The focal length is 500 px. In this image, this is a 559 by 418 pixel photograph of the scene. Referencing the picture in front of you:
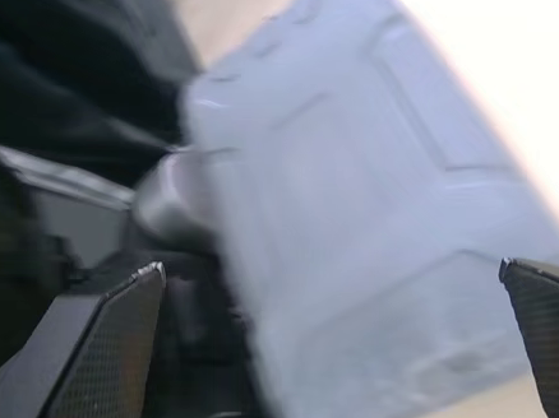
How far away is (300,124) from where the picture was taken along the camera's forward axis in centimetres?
22.3

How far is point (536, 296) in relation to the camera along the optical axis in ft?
0.285

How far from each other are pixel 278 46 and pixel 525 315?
0.191 metres

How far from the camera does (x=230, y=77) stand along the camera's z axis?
10.24 inches

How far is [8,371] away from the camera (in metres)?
0.061

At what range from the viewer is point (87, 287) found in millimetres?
79

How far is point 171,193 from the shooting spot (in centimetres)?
35.6

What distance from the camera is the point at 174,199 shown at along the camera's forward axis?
35.4 cm

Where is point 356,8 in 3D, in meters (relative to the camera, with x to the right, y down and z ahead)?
(0.035, -0.090, 0.229)

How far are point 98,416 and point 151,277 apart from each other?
0.100ft

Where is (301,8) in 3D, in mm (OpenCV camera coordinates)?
(11, -98, 249)

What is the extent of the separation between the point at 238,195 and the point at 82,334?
0.552 ft

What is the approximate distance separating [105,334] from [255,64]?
20.5cm

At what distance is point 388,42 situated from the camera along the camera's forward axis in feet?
0.698

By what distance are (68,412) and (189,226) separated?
0.303 m

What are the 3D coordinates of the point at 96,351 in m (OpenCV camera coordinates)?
(-0.024, 0.019, 0.066)

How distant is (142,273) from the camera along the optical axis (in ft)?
0.292
